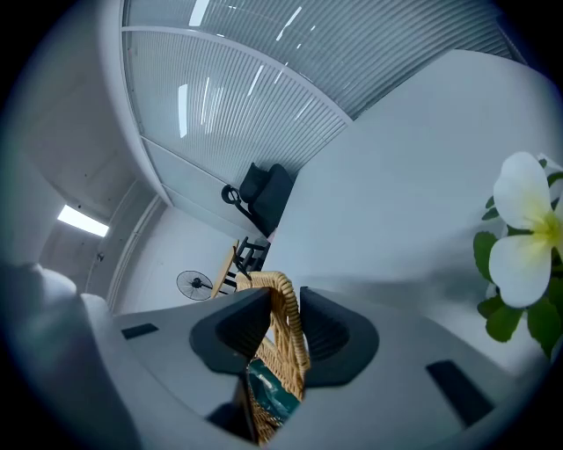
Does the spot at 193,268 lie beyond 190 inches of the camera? No.
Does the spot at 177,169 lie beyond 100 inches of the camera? No.
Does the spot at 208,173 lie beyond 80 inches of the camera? No.
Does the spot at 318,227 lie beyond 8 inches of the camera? Yes.
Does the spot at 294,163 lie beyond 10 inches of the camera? Yes.
